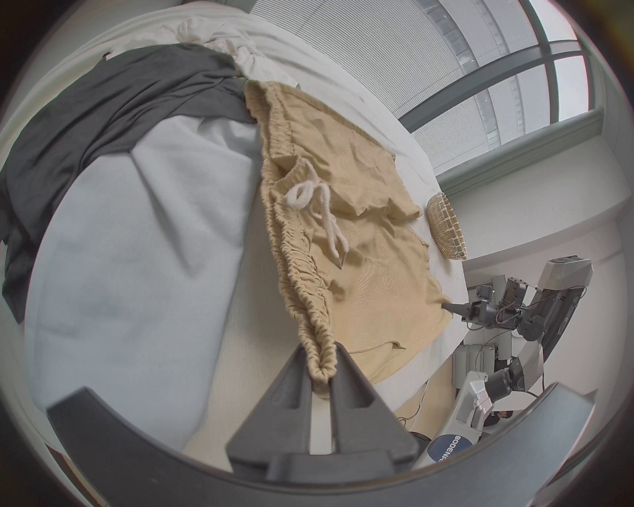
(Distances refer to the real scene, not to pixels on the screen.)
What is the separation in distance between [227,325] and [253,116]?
0.742 feet

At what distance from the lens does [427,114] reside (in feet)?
3.00

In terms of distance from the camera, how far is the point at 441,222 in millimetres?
472

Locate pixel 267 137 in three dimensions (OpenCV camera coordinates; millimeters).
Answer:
(-52, -124, 157)

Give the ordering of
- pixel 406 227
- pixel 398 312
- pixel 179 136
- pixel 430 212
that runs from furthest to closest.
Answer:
1. pixel 430 212
2. pixel 406 227
3. pixel 398 312
4. pixel 179 136

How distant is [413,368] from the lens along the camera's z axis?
0.28m

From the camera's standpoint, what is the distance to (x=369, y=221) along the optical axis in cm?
26.5

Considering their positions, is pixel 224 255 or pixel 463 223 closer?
pixel 224 255

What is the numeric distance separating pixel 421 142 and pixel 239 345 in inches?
70.28

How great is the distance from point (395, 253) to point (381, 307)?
123 millimetres

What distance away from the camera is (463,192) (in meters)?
1.47

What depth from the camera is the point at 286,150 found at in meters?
0.16

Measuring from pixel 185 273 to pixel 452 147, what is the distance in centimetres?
198.3

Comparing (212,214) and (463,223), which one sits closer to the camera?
(212,214)

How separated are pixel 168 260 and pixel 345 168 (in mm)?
265

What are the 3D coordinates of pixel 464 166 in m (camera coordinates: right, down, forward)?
(1.446, -0.856, 1.222)

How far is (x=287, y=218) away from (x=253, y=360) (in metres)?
0.12

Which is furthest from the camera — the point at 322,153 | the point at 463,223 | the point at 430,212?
the point at 463,223

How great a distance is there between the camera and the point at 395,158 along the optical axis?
46.7cm

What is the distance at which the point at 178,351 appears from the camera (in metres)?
0.08

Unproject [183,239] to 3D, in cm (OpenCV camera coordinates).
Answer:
(-10.2, -1.1, 11.0)

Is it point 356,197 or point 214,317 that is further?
point 356,197

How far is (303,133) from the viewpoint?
198 mm
